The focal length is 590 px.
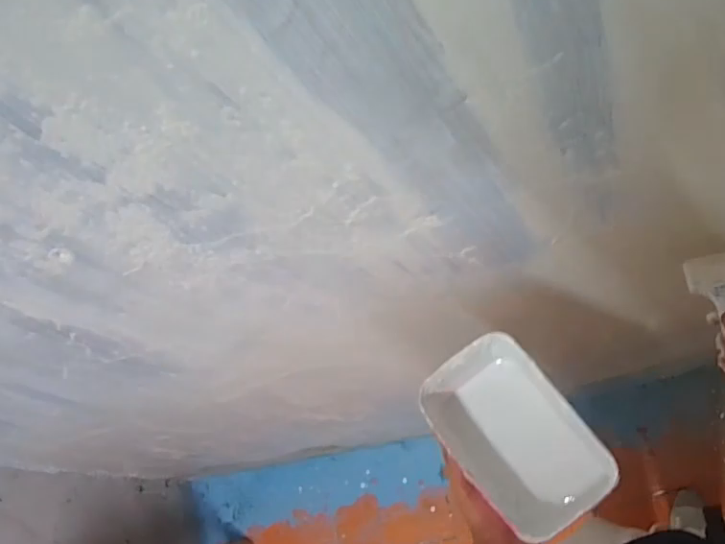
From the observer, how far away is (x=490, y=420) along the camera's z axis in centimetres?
58.9

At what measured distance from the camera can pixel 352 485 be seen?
5.765ft

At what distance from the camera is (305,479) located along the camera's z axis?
6.067ft

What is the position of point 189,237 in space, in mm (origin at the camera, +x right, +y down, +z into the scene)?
(-167, -33, 545)

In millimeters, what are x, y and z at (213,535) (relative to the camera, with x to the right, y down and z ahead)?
(-616, 909, 1980)

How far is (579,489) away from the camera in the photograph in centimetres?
53.1

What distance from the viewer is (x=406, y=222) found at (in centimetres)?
55.9

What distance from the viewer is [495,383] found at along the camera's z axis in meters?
0.606

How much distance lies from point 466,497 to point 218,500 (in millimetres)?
1695

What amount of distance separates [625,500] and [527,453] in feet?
3.285

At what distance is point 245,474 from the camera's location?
2001 millimetres

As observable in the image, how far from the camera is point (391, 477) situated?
1698mm

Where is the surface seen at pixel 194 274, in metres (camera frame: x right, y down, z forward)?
(-0.183, 0.001, 0.613)

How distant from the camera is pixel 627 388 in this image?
1435 mm
